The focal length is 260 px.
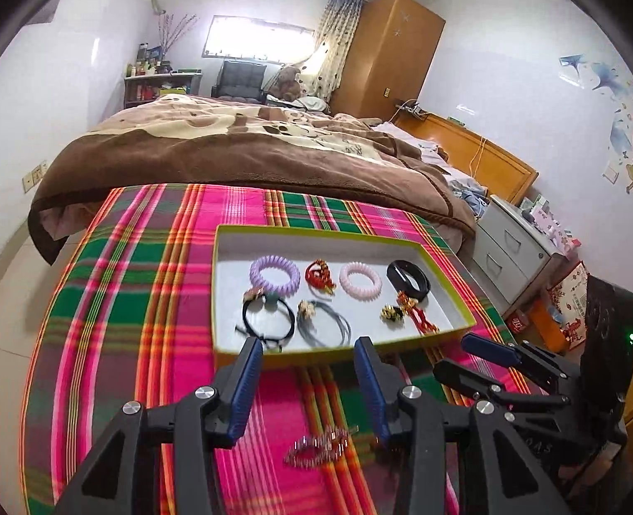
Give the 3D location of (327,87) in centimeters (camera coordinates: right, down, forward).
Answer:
(13.9, -192.8, 241.0)

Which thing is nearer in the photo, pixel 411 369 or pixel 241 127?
pixel 411 369

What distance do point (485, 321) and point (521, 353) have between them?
0.175m

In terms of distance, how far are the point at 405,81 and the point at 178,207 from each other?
246.4 centimetres

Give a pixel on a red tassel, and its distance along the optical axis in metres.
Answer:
(417, 315), 0.277 metres

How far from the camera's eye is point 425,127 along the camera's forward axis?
1817mm

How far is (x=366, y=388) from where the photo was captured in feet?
0.292

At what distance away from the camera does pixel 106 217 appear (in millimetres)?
255

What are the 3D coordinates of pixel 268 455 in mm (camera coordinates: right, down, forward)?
(-32, 133, 131)

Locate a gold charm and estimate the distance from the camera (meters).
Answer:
(391, 313), 0.255 meters

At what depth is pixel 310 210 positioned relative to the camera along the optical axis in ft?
1.319

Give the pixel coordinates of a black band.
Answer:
(408,280)

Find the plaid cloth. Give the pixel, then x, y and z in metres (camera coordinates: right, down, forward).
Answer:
(139, 286), at (-0.171, 0.025, 0.202)

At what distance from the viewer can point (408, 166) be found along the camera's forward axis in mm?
1230

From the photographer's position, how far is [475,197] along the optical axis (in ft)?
3.710

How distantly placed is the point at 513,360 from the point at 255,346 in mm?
209

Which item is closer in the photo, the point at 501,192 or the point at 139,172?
the point at 139,172

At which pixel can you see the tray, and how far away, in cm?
[342, 354], 19.1 cm

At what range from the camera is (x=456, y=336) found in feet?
0.824

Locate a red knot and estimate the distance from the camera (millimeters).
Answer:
[320,274], 275 millimeters

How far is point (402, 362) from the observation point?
0.226 meters

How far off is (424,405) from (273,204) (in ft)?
1.173

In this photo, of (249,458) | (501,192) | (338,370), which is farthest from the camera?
(501,192)
